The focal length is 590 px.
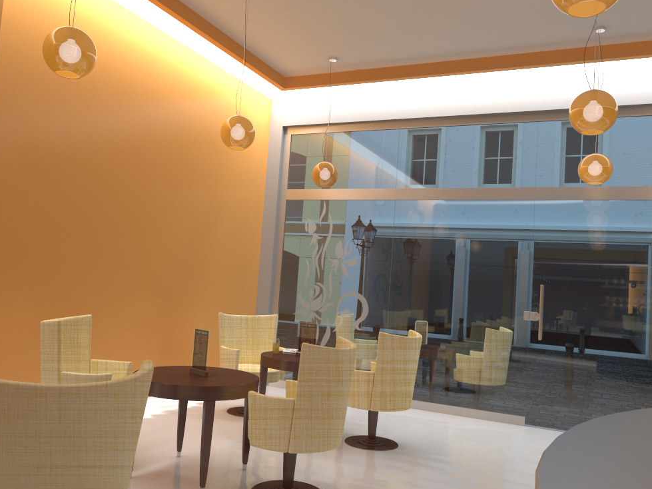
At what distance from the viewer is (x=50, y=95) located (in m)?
4.90

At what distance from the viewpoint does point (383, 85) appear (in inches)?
286

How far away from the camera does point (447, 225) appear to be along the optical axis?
277 inches

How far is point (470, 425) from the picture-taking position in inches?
249

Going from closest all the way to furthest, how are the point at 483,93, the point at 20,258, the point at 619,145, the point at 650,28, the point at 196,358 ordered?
the point at 196,358, the point at 20,258, the point at 650,28, the point at 619,145, the point at 483,93

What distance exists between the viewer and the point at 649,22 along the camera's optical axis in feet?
17.9

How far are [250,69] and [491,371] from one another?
4.46 meters

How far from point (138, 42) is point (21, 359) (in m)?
3.15

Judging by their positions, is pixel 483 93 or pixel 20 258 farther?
pixel 483 93

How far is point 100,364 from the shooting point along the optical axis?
4.56 meters

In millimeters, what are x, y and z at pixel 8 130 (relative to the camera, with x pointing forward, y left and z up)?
(4557, 2462, 880)

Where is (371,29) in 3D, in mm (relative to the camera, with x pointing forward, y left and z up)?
(6012, -468, 2187)

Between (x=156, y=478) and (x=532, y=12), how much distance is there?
16.4 ft

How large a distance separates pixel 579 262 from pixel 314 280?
3193mm

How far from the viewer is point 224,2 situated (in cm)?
565

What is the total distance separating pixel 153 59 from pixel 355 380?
3.76m

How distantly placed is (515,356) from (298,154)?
3.78m

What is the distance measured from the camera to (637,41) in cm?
588

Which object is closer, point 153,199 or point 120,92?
point 120,92

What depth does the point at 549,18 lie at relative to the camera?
553 centimetres

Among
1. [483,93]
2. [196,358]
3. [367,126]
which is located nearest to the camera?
[196,358]

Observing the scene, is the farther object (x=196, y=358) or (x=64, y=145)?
(x=64, y=145)

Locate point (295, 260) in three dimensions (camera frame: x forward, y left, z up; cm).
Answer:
(786, 41, -22)
